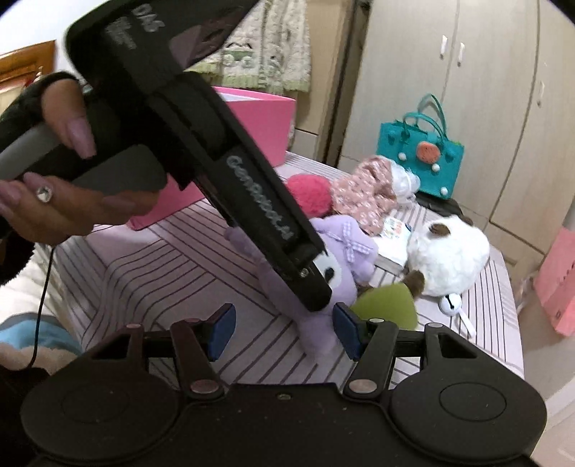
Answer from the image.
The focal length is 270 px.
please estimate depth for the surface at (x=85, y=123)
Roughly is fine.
8 centimeters.
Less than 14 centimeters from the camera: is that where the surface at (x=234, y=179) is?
Yes.
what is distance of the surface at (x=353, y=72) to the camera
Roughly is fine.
92 centimeters.
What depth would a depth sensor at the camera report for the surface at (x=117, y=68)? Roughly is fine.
7 centimeters.
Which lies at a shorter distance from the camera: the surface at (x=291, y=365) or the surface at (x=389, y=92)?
The surface at (x=291, y=365).
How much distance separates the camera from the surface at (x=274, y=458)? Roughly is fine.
4 centimeters.
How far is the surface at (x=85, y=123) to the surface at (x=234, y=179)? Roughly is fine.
8 centimeters.
